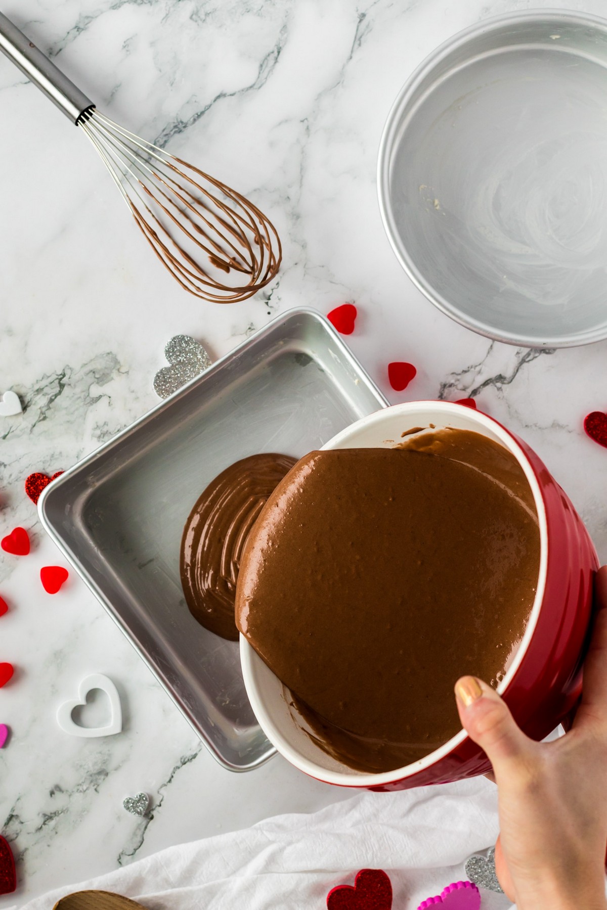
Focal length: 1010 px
What's the grasp width for the whisk wire loop in cm? 6.7 centimeters.
Please tell me how long the silver glitter heart located at (x=180, y=365) is. [cm] 4.7 centimeters.
Who's farther from the camera here, the red ceramic mixing bowl located at (x=535, y=655) or the square metal baking pan located at (x=166, y=488)? The square metal baking pan.
Need to know how long the whisk wire loop is before moving on. [cm] 17.2 centimeters.
How much is the distance from the whisk wire loop located at (x=189, y=217) to the silver glitter heart located at (x=180, y=365) in cm? 10.6 centimeters.
